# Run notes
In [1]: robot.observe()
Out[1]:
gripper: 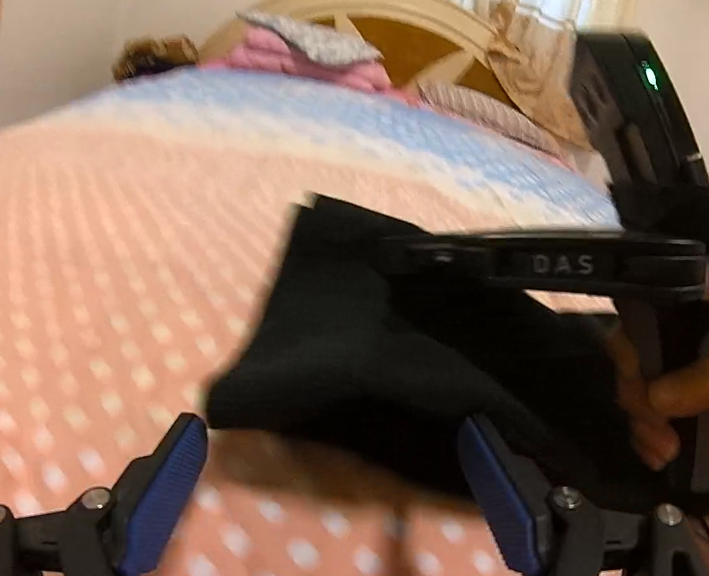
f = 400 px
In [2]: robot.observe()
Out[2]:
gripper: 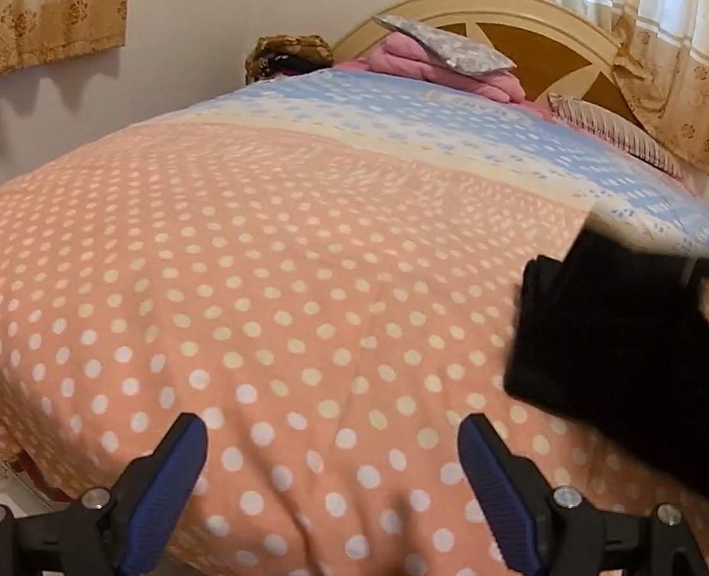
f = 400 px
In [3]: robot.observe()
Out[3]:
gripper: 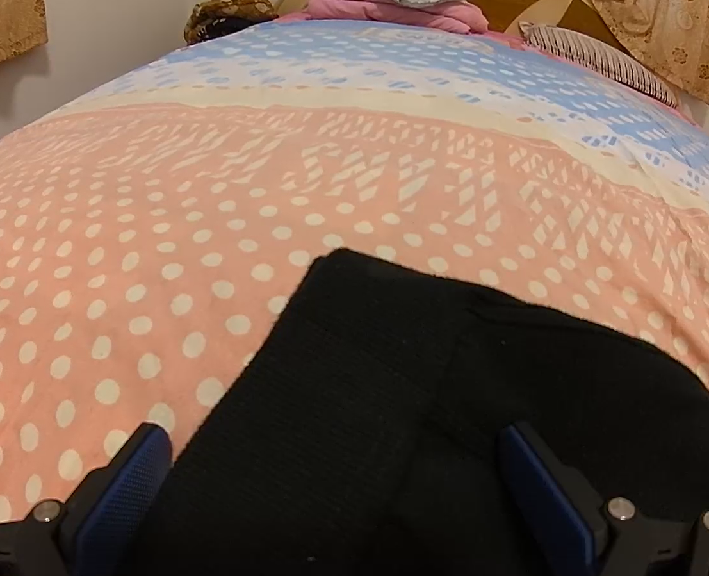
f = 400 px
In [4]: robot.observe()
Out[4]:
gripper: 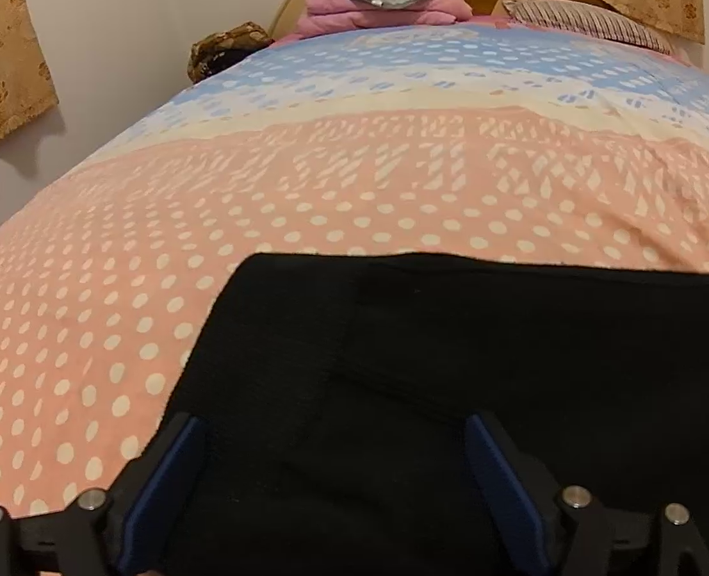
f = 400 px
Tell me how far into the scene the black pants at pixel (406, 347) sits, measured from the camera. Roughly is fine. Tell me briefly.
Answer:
It's roughly 12 cm from the lens.
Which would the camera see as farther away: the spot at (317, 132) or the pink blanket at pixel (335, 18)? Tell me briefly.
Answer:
the pink blanket at pixel (335, 18)
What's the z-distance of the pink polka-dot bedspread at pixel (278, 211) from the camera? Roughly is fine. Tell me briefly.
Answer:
Approximately 23 cm.
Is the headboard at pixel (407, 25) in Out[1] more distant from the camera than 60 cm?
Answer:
Yep.
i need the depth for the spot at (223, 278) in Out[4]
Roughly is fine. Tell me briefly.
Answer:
The depth is 19 cm.
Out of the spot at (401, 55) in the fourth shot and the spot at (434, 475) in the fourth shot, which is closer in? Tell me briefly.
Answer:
The closer one is the spot at (434, 475) in the fourth shot.
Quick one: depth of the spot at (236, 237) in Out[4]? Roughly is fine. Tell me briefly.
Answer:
Maybe 21 cm.
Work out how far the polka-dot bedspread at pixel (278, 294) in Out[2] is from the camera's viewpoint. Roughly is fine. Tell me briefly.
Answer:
22 cm from the camera.
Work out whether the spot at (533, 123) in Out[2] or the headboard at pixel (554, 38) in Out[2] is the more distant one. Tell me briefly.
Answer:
The headboard at pixel (554, 38) in Out[2] lies farther out.
